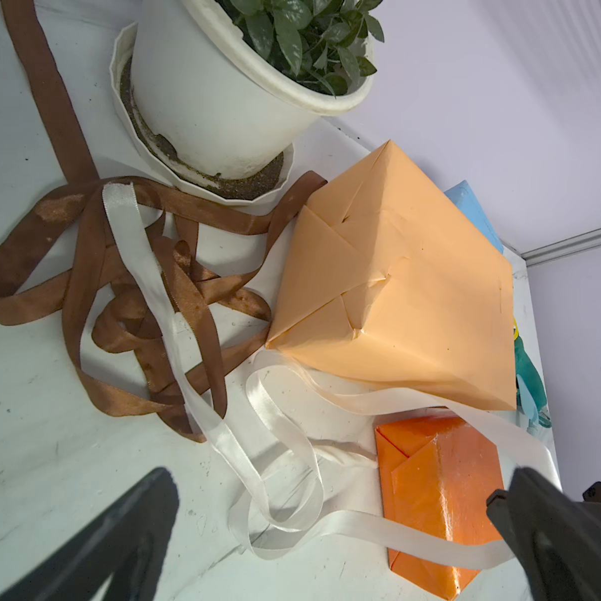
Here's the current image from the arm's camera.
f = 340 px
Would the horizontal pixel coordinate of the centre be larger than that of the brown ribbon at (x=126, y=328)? yes
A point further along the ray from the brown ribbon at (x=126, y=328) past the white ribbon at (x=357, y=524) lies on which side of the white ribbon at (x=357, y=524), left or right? right
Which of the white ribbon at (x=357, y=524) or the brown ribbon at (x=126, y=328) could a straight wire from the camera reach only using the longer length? the white ribbon
